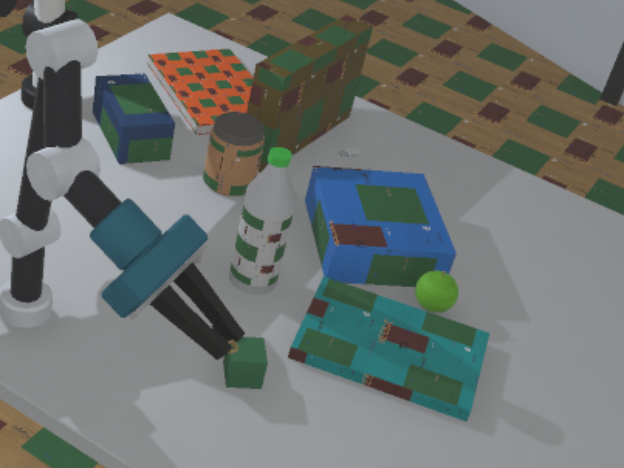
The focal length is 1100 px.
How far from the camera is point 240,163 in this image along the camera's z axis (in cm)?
170.4

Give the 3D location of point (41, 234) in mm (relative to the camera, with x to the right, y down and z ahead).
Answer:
(-335, 1, 1340)

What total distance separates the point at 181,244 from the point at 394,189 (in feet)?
2.06

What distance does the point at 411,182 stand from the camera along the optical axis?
1754mm

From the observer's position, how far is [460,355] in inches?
59.93

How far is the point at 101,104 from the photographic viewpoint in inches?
71.14

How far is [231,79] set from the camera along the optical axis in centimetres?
200.7

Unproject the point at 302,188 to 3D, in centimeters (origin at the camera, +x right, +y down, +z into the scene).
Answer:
(-1.6, -7.5, 180.5)

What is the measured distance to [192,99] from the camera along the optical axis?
1924 millimetres

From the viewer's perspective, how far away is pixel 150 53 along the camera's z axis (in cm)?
206.6

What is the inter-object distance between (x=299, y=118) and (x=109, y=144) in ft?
1.04

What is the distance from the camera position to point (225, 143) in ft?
5.54

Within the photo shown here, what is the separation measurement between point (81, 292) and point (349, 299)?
0.38 metres

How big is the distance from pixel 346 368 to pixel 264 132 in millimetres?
438
